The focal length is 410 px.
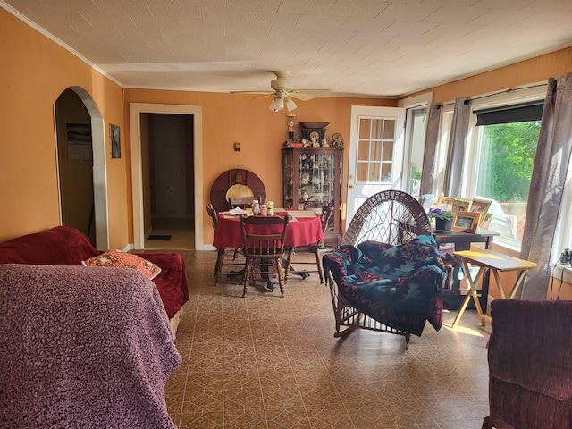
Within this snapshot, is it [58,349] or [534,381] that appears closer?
[58,349]

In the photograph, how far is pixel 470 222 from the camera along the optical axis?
3.94 m

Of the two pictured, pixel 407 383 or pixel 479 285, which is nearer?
pixel 407 383

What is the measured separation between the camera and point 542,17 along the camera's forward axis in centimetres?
266

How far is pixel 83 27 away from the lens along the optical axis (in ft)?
10.1

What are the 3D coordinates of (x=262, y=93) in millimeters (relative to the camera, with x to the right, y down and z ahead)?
(-326, -1666, 5664)

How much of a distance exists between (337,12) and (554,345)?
2.20m

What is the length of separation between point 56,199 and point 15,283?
8.04ft

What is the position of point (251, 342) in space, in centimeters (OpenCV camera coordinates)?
(-27, 100, 320)

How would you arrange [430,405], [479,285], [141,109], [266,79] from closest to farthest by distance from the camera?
1. [430,405]
2. [479,285]
3. [266,79]
4. [141,109]

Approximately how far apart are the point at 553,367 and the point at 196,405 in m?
1.83

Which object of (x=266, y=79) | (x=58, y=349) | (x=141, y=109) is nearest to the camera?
(x=58, y=349)

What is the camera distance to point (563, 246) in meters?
3.41

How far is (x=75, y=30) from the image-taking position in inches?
125

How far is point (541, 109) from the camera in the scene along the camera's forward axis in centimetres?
362

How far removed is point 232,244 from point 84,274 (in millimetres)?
2858

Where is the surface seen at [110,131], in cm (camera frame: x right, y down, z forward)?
(-217, -102, 509)

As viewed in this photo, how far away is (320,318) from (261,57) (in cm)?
247

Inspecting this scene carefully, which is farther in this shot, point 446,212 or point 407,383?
point 446,212

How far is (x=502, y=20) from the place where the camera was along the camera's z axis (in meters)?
2.72

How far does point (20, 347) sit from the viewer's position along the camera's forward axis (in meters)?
1.25

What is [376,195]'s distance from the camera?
381 centimetres

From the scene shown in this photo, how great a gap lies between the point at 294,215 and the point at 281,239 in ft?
2.16
